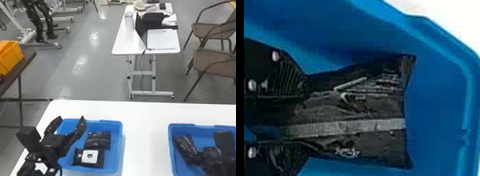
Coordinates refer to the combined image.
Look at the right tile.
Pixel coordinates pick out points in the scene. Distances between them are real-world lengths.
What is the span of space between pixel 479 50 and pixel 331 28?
20.9 centimetres

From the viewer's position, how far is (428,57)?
0.237 meters

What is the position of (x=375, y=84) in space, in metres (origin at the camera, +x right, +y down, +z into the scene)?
(0.010, -0.002, 0.200)

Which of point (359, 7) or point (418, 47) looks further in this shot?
point (418, 47)

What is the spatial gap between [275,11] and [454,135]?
0.159m

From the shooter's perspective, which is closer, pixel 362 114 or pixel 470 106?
pixel 362 114

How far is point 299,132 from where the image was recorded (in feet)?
0.616

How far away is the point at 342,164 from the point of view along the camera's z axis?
24.1 cm

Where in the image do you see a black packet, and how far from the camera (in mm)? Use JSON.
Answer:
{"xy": [346, 114], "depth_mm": 193}

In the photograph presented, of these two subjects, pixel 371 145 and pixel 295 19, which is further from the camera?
pixel 295 19

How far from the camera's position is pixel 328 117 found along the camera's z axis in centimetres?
19.1

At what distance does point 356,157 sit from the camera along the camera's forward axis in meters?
0.195

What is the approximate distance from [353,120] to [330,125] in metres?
0.015

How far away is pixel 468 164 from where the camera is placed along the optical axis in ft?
0.696

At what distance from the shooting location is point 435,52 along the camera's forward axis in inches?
9.10

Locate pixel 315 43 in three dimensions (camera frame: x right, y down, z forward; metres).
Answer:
(-0.035, -0.034, 0.246)

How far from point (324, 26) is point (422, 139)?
0.397ft

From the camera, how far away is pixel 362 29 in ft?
0.732
